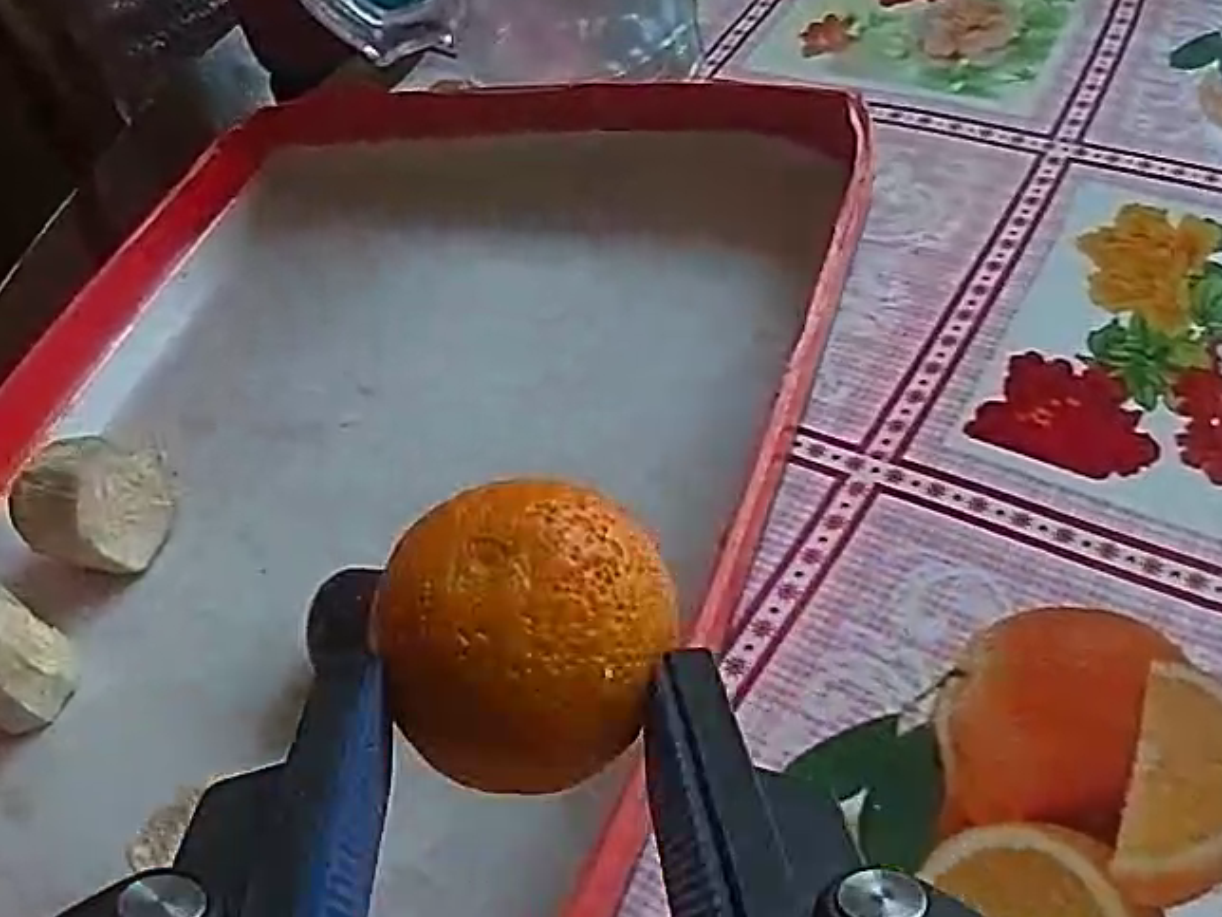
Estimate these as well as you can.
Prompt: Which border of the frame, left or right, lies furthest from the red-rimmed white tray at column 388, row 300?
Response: Right.

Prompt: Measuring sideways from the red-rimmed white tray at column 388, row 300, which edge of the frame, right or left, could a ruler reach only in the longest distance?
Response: Right.

